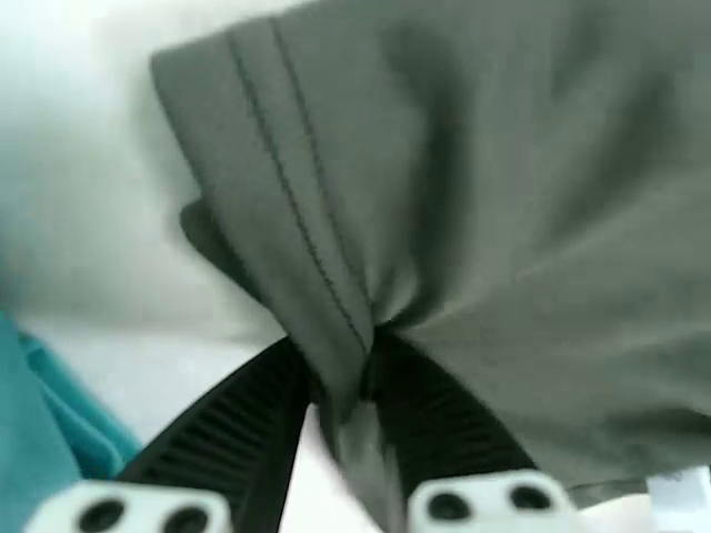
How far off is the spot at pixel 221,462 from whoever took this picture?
85 millimetres
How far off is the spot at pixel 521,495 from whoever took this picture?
75 millimetres
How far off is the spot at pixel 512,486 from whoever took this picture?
74 millimetres
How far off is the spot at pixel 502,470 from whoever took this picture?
82 millimetres
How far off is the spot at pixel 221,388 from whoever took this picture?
101 millimetres
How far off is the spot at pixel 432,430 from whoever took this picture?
92 millimetres
